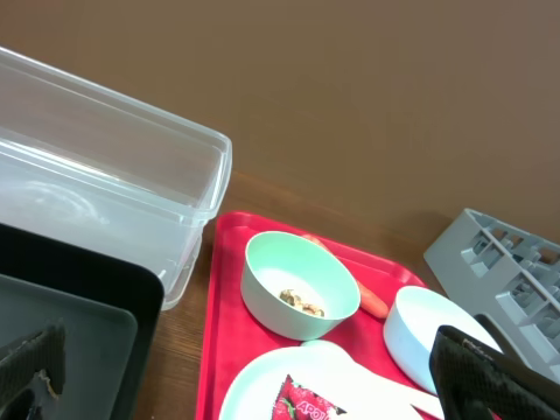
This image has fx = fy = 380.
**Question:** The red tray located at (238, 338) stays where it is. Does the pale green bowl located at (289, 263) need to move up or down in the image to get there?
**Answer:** Down.

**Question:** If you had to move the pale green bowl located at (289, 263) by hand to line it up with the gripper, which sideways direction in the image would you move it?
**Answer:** Left.

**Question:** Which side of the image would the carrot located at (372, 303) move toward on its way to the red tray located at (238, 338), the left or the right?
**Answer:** Left.

